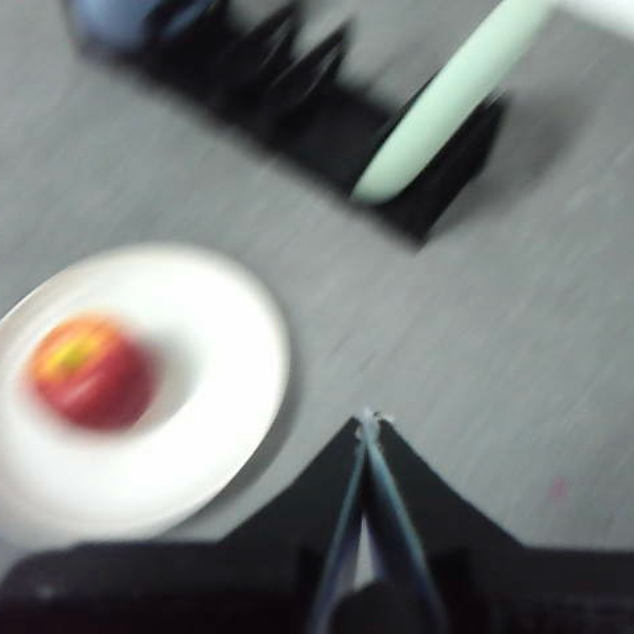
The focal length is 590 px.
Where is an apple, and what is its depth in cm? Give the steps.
Position in the image: (91, 373)
Edges: (49, 331), (137, 419)
Apparent size = sqrt((137 - 49)**2 + (419 - 331)**2) = 124 px
Real size ~ 7.4 cm
Depth = focal length * real size / apparent size = 590 * 7.4 / 124 = 35.2 cm
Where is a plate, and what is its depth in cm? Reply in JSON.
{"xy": [53, 482], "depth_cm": 37.5}
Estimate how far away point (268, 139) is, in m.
0.523
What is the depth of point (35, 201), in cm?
49.5
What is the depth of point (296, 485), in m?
0.096
